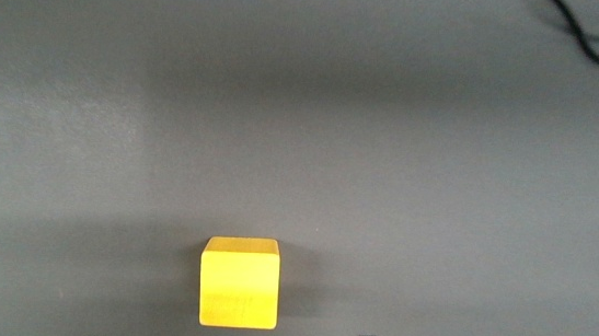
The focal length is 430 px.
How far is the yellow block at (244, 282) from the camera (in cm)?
27.0
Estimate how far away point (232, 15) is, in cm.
30.0
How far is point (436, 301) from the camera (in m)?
0.319
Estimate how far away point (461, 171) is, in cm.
30.8
